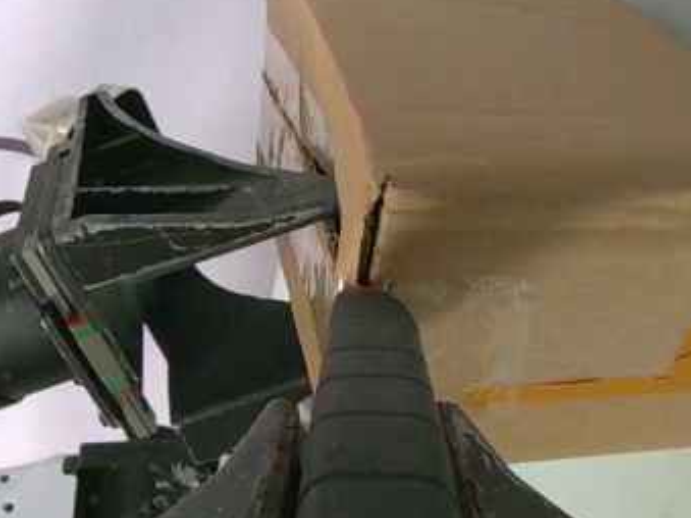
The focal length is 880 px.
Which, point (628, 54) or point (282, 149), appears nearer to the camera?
point (628, 54)

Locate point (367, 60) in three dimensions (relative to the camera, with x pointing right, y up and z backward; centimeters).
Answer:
(0.6, 5.2, -23.7)

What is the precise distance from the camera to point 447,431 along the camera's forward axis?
124 millimetres

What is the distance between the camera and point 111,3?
733 millimetres

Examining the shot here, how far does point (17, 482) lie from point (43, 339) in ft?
0.789

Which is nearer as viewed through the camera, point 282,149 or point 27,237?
point 27,237

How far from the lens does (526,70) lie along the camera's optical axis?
0.239 metres

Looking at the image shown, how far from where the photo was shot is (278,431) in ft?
0.410

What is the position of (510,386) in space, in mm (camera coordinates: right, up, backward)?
(43, -34, -227)

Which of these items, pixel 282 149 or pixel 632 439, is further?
pixel 282 149

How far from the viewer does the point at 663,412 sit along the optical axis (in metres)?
0.245

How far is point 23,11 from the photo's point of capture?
2.348 ft

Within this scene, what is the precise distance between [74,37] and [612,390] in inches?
24.19

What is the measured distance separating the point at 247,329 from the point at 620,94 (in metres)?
0.151

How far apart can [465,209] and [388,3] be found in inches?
4.42

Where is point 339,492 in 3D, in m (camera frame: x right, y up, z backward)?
(-0.001, -0.026, -0.097)

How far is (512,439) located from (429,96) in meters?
0.096

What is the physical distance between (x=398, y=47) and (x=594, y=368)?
0.336 ft

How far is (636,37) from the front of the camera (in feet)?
0.879

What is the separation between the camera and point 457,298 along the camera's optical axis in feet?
0.673

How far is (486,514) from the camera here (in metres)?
0.092
